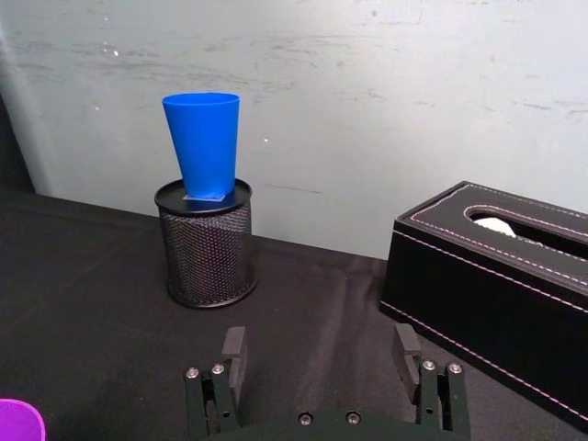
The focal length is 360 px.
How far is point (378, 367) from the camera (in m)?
0.271
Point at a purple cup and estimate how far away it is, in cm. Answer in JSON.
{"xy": [21, 420], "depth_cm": 15.4}
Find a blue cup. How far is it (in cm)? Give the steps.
Location: (203, 119)
Opposite edges: (175, 147), (235, 147)
Span in pixels = 235 - 175 = 60 px
True span ~ 4.9 cm
Depth = focal length * true span / span in pixels = 360 * 4.9 / 60 = 29.4 cm
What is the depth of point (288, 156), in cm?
67.2
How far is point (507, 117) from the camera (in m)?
0.519
